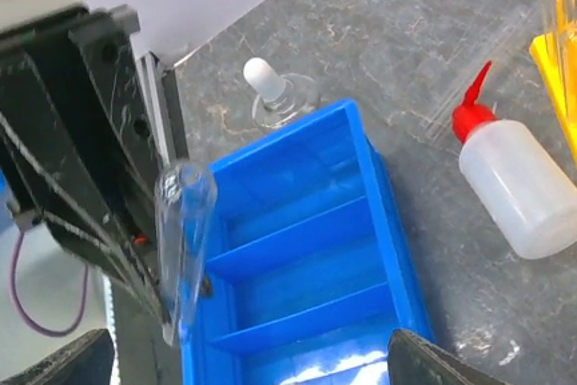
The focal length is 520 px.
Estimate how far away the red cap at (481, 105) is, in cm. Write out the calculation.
True size ≈ 3.0 cm
Edge pixels: (465, 94), (495, 115)
Size in the image = √((495 − 465)² + (115 − 94)²) = 37 px
Depth = focal length × true size / size in the image = 520 × 3.0 / 37 = 42.2 cm
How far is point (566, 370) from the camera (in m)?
0.37
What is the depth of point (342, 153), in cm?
50.7
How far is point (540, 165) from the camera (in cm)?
38.4
